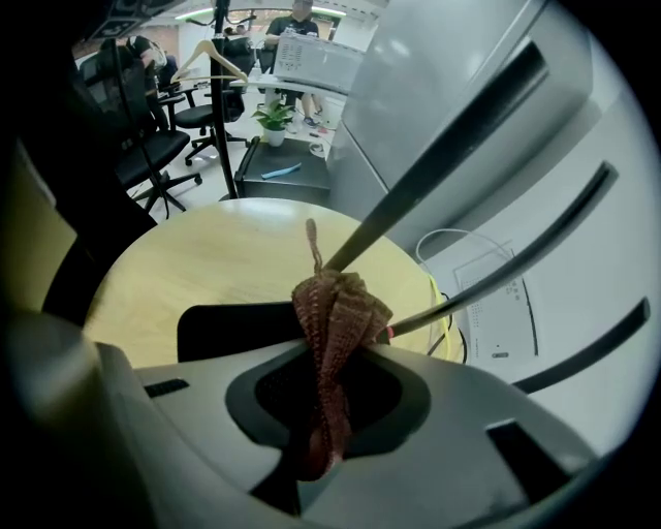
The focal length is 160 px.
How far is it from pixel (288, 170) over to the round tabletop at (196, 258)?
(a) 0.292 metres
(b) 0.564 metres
b
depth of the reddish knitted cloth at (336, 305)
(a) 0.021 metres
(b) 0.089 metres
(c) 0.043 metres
b
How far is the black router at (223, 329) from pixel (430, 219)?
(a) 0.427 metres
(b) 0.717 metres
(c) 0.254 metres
b
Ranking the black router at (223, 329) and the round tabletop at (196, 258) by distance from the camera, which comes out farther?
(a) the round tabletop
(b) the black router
a
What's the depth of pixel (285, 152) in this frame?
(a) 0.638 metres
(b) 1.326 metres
a
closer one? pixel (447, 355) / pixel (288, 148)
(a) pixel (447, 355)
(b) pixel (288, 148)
a
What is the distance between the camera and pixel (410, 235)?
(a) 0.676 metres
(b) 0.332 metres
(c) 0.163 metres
a
